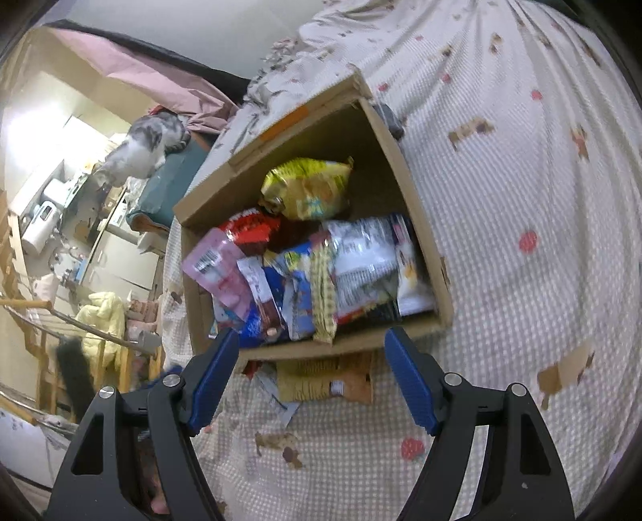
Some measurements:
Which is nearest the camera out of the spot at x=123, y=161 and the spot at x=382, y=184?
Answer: spot at x=382, y=184
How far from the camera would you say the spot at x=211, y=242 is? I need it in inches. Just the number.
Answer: 10.0
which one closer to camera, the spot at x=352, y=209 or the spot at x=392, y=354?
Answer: spot at x=392, y=354
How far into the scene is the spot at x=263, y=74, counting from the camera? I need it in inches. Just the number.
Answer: 36.4
